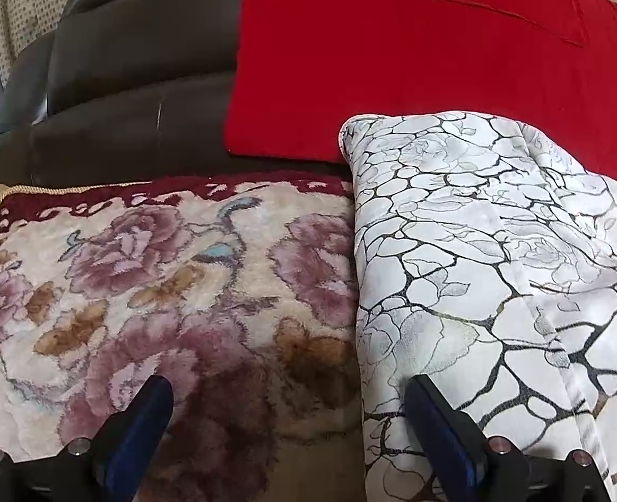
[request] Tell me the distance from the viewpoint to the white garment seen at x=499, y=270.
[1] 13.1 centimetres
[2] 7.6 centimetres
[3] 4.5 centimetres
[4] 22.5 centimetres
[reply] 1
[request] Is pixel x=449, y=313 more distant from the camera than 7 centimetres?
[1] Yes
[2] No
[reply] 1
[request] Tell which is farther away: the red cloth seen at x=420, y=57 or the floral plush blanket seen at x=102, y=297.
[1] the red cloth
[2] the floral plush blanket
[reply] 1
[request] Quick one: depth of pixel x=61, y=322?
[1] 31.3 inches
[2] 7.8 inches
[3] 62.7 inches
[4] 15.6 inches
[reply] 2
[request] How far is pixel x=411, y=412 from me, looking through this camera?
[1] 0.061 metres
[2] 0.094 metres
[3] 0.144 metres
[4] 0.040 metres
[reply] 2
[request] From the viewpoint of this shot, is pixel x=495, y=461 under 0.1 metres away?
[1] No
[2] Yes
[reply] 2
